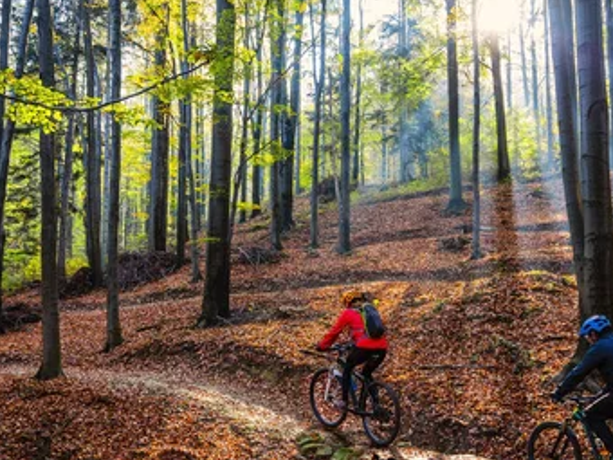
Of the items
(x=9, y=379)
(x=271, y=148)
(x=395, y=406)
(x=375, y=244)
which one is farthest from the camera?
(x=375, y=244)

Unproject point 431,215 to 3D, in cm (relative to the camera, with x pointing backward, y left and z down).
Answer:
(-2408, -568, -58)

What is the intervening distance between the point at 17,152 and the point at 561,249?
2827 cm

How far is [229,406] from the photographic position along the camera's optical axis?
9.16 metres

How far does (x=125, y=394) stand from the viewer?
948 cm

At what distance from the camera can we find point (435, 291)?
551 inches

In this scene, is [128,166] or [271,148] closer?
[271,148]

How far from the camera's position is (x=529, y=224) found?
19.7m

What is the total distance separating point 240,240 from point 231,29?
12.9m

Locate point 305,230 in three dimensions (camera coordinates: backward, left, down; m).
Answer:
(-27.00, 0.05, 0.08)

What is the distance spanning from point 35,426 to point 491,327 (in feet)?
28.3

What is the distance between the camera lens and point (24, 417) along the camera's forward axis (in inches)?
318

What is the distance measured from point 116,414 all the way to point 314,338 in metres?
5.16

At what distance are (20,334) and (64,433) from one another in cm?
1089

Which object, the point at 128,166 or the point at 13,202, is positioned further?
the point at 128,166

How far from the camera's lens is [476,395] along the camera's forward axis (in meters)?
8.50

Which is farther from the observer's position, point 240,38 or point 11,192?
point 11,192

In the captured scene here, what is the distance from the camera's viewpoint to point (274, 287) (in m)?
17.7

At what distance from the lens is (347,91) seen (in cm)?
2144

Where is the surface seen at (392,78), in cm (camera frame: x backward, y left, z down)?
(-2593, -407, -711)

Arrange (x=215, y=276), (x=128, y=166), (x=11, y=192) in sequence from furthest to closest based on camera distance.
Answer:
(x=128, y=166) → (x=11, y=192) → (x=215, y=276)

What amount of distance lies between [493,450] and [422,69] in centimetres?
2072

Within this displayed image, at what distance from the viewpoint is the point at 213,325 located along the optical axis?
1401 cm
